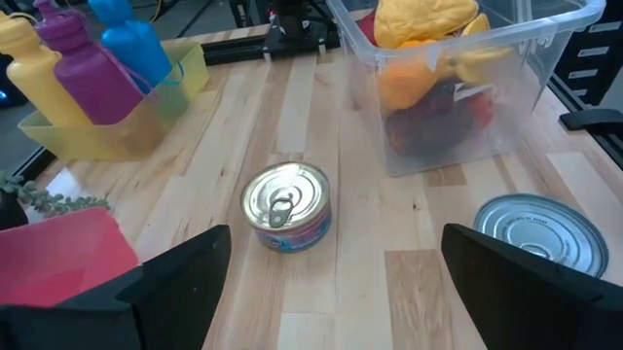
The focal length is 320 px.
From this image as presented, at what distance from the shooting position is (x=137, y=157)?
1.485ft

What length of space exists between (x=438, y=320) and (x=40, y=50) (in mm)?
551

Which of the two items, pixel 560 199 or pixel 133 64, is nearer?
pixel 560 199

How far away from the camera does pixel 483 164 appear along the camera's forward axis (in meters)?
0.339

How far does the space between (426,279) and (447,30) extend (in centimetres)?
21.7

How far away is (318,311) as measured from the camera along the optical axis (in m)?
0.259

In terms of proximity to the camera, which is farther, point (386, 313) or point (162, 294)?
point (386, 313)

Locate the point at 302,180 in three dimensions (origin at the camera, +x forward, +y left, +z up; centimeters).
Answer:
(30.7, 1.1, -0.2)

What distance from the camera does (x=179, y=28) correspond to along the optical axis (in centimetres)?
351.5

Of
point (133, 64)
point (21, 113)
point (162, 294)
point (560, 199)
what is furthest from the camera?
point (21, 113)

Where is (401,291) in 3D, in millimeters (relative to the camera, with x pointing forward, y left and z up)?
(259, -73, -94)

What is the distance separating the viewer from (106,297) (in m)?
0.058

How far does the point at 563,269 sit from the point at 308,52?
1.984ft

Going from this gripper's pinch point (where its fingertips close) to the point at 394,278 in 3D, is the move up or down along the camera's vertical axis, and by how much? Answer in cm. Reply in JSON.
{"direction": "down", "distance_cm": 6.7}

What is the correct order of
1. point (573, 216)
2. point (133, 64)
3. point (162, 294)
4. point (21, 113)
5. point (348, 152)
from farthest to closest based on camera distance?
point (21, 113), point (133, 64), point (348, 152), point (573, 216), point (162, 294)

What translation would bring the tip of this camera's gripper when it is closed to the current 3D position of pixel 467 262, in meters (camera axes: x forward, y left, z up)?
(-0.018, -0.035, -0.006)

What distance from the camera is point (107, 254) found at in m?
0.305

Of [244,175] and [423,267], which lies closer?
[423,267]

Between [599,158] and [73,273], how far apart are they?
558 millimetres

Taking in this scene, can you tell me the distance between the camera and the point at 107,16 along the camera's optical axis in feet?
1.352

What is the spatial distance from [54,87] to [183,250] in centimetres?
47.2

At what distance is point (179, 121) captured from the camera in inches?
20.21

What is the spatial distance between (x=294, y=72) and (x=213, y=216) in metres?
0.325

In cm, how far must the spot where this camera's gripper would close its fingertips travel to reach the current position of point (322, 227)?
19.1

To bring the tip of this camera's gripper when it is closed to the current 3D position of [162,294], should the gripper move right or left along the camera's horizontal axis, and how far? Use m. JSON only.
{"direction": "left", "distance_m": 0.041}

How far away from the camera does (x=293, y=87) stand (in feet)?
1.729

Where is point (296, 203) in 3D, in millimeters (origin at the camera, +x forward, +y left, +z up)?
(292, 16, -24)
